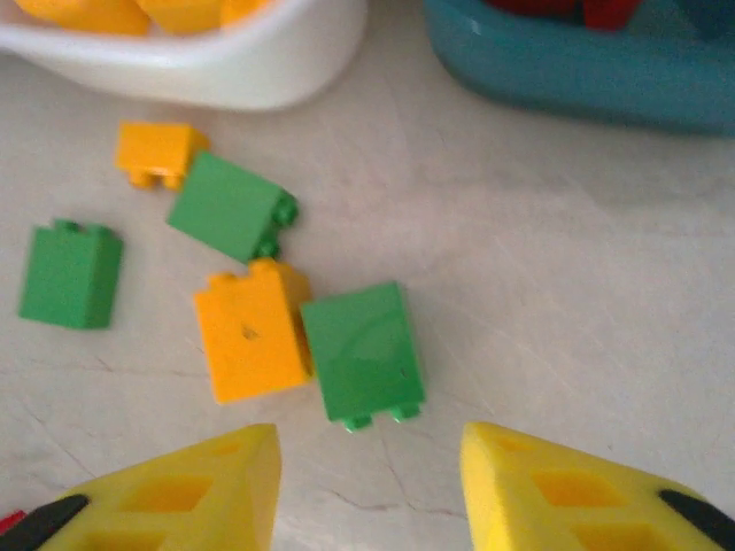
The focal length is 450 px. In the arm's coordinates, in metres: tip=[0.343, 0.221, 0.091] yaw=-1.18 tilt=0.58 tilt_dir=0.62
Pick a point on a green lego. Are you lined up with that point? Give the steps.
Green lego: pixel (358, 332)
Where the gripper would land: (391, 408)
Offset right in the picture ≈ -0.009 m
Offset up in the picture ≈ 0.023 m
Picture right, in the arm's axes = (cos(yaw), sin(yaw)) = (cos(-1.18), sin(-1.18)) = (0.381, -0.925)
Picture up, in the arm's axes = (-sin(yaw), cos(yaw)) = (0.925, 0.381)
Move = offset right × picture right + offset up × picture up = -0.009 × (0.381, -0.925) + 0.023 × (0.925, 0.381) = (0.018, 0.017) m
Goal = tip + move = (0.343, 0.221) + (0.018, 0.017) = (0.361, 0.238) m
Distance to move = √(0.018² + 0.017²) = 0.025 m
Lined up (within 0.02 m)? 0.025 ≥ 0.02, so no
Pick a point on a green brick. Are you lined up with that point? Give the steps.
Green brick: pixel (231, 209)
Where the gripper would land: (391, 408)
Offset right in the picture ≈ -0.059 m
Offset up in the picture ≈ 0.069 m
Picture right, in the arm's axes = (cos(yaw), sin(yaw)) = (cos(-1.18), sin(-1.18)) = (0.381, -0.925)
Picture up, in the arm's axes = (-sin(yaw), cos(yaw)) = (0.925, 0.381)
Move = offset right × picture right + offset up × picture up = -0.059 × (0.381, -0.925) + 0.069 × (0.925, 0.381) = (0.041, 0.081) m
Goal = tip + move = (0.343, 0.221) + (0.041, 0.081) = (0.384, 0.302) m
Distance to move = √(0.041² + 0.081²) = 0.091 m
Lined up (within 0.02 m)? 0.091 ≥ 0.02, so no
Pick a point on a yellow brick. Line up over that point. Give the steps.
Yellow brick: pixel (256, 349)
Where the gripper would land: (391, 408)
Offset right in the picture ≈ -0.043 m
Offset up in the picture ≈ 0.018 m
Picture right, in the arm's axes = (cos(yaw), sin(yaw)) = (cos(-1.18), sin(-1.18)) = (0.381, -0.925)
Picture up, in the arm's axes = (-sin(yaw), cos(yaw)) = (0.925, 0.381)
Move = offset right × picture right + offset up × picture up = -0.043 × (0.381, -0.925) + 0.018 × (0.925, 0.381) = (0.000, 0.047) m
Goal = tip + move = (0.343, 0.221) + (0.000, 0.047) = (0.343, 0.268) m
Distance to move = √(0.000² + 0.047²) = 0.047 m
Lined up already (within 0.02 m)? 0.047 ≥ 0.02, so no
